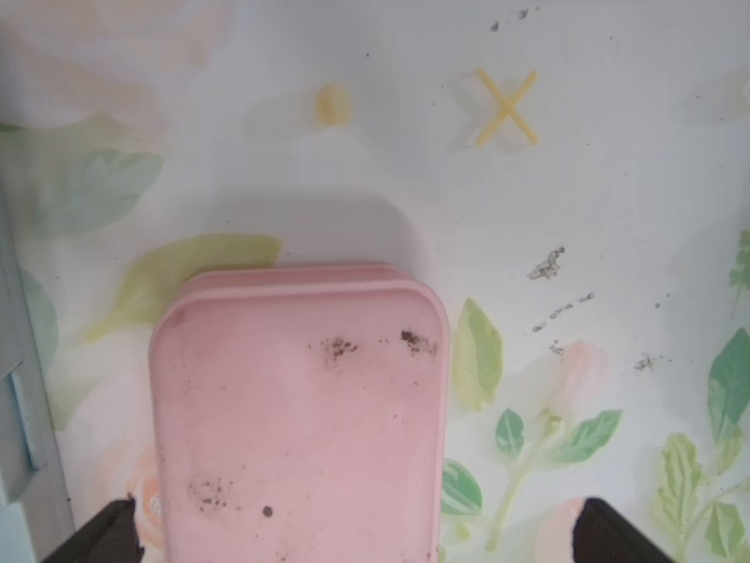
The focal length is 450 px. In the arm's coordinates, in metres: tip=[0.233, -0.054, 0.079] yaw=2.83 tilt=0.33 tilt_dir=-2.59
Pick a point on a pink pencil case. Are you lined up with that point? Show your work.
Pink pencil case: pixel (296, 358)
Going straight down, the gripper lands at: (333, 427)
Error right in the image ~ -0.010 m
Error up in the image ~ 0.021 m
Image right, in the arm's axes = (cos(yaw), sin(yaw)) = (cos(2.83), sin(2.83)) = (-0.952, 0.307)
Image up, in the arm's axes = (-sin(yaw), cos(yaw)) = (-0.307, -0.952)
Move = error right * image right + error up * image up = -0.010 * (-0.952, 0.307) + 0.021 * (-0.307, -0.952) = (0.003, -0.023) m
New position = tip + move = (0.233, -0.054) + (0.003, -0.023) = (0.236, -0.077) m
Distance to move = sqrt(0.003**2 + (-0.023)**2) = 0.023 m
Lined up (within 0.02 m)? 0.023 >= 0.02, so no
